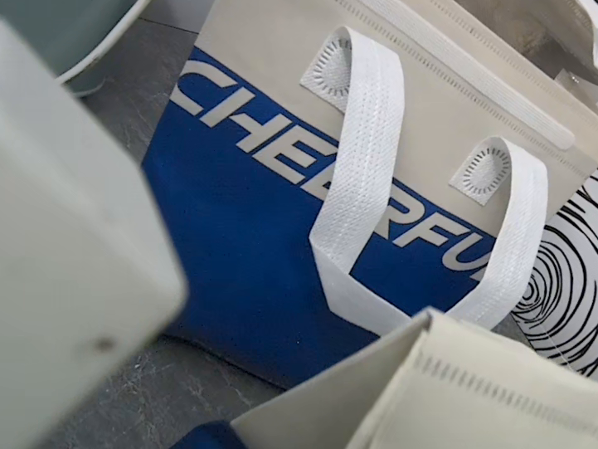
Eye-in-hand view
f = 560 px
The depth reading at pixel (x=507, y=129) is 10.1 inches.
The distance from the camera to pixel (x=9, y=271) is 1.7 inches.
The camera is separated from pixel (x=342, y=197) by 8.7 inches.
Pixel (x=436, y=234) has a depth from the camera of 11.5 inches.
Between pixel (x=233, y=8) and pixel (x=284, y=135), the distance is 2.2 inches.
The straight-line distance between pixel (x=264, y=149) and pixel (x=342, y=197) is 2.9 inches.
